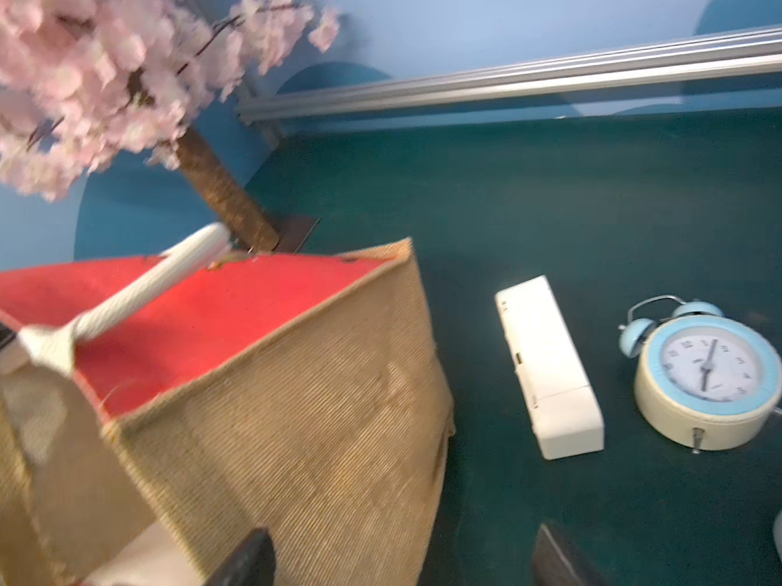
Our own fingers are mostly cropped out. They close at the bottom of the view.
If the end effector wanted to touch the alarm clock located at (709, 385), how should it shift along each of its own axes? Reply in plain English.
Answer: Move 23.1 centimetres to the right, 6.6 centimetres down and 18.1 centimetres forward.
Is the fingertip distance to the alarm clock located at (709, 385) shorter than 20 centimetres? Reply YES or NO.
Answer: NO
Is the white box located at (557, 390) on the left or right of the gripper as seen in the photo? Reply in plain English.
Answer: Confirmed: right.
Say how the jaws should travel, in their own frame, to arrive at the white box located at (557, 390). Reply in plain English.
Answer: In the end effector's frame, the offset from the fingertips to the white box located at (557, 390) is 13.0 centimetres to the right, 8.2 centimetres down and 19.9 centimetres forward.
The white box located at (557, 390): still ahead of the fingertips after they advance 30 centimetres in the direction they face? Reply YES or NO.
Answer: NO
